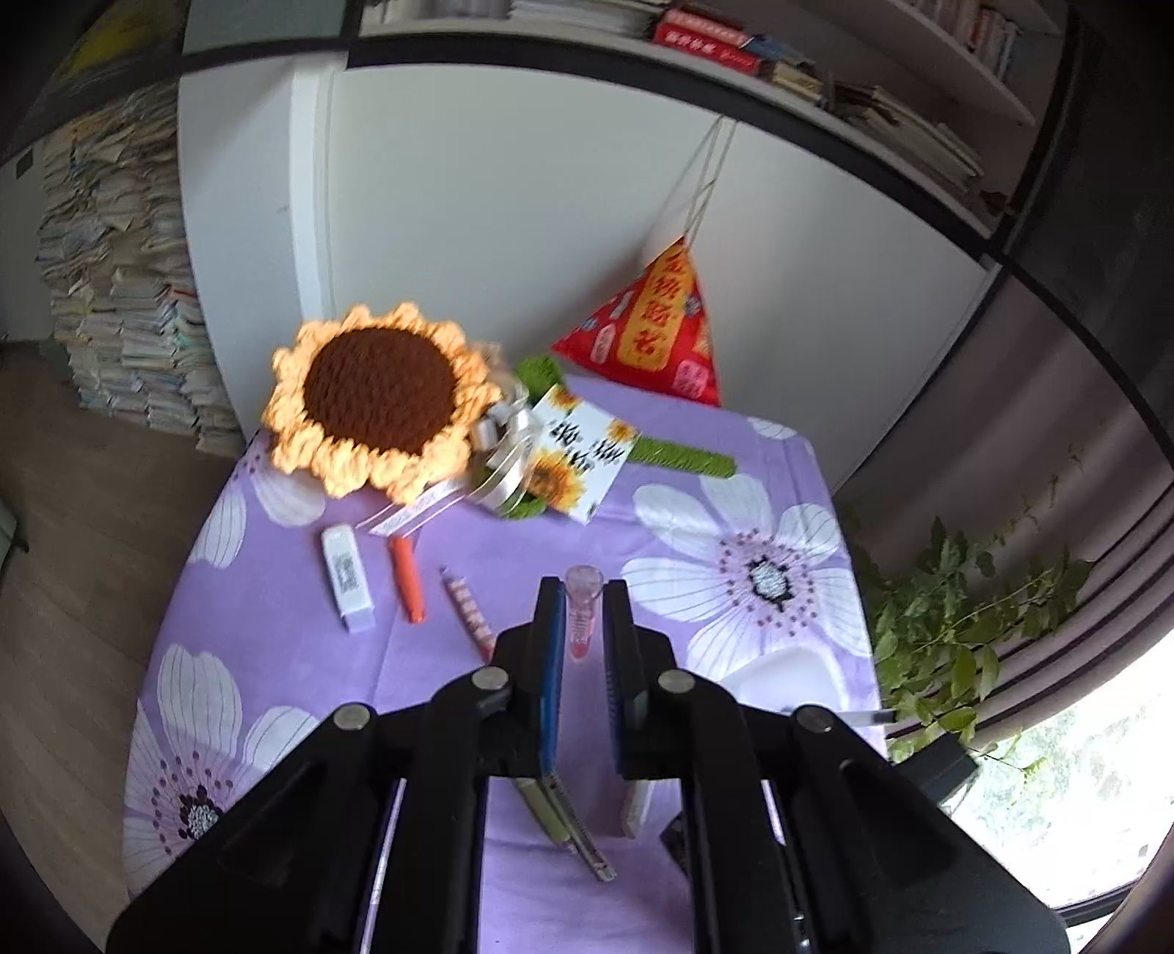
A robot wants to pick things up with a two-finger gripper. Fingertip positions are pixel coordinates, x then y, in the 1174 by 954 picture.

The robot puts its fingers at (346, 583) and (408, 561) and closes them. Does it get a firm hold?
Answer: No

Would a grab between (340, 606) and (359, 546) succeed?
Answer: No

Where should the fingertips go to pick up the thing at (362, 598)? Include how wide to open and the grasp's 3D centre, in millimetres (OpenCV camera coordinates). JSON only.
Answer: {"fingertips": [[320, 586], [379, 570]], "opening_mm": 45, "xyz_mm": [-164, 67, 270]}

